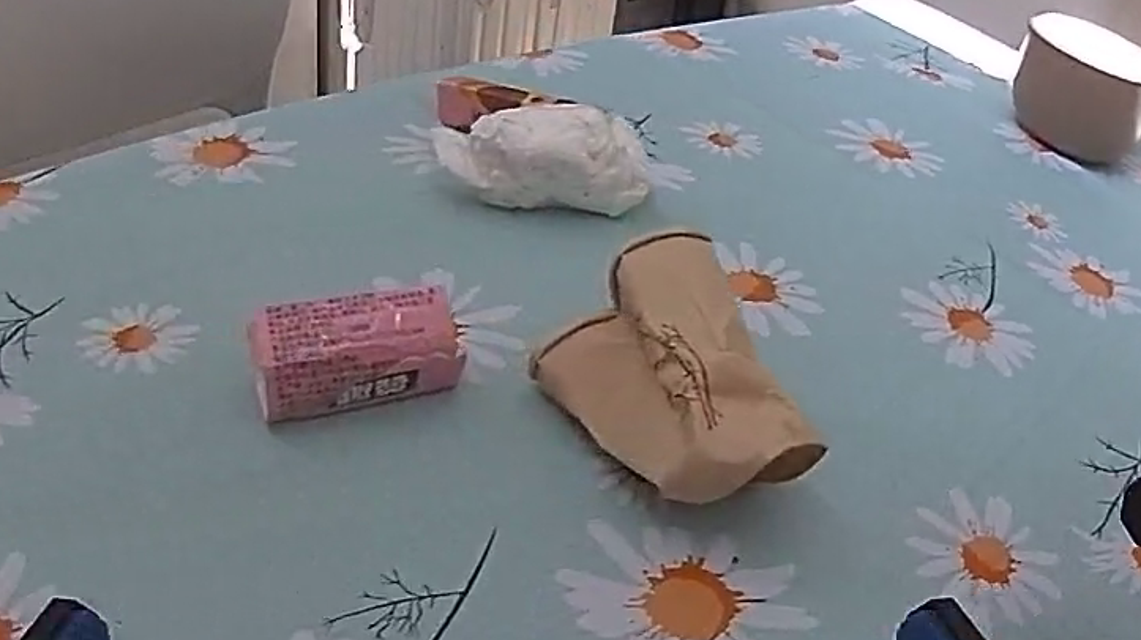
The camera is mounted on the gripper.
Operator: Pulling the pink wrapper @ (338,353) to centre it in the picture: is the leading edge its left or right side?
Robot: right
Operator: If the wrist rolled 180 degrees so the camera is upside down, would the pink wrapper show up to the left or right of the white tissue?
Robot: right
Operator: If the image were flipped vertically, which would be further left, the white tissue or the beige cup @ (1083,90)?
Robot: the white tissue
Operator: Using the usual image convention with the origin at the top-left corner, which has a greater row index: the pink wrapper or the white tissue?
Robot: the pink wrapper
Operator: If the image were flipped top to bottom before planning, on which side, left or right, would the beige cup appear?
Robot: right
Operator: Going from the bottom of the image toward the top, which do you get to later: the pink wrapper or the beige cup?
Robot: the beige cup
